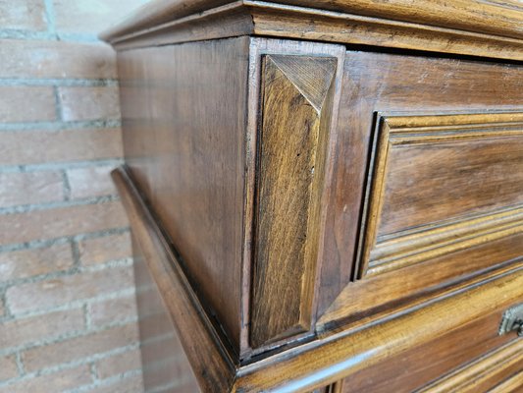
Input: For this image, determine the depth of the decorative wood inlay located at column 289, row 193.
Output: The estimated depth of the decorative wood inlay located at column 289, row 193 from the camera is 31.7 centimeters.
Input: Please estimate how far the red brick located at column 68, row 289 lies from the beveled wood trim located at column 252, row 156.
Output: distance from the red brick located at column 68, row 289 to the beveled wood trim located at column 252, row 156 is roughly 56.0 centimeters
Input: need width of the beveled wood trim located at column 252, row 156
Output: The beveled wood trim located at column 252, row 156 measures 4.9 centimeters across.
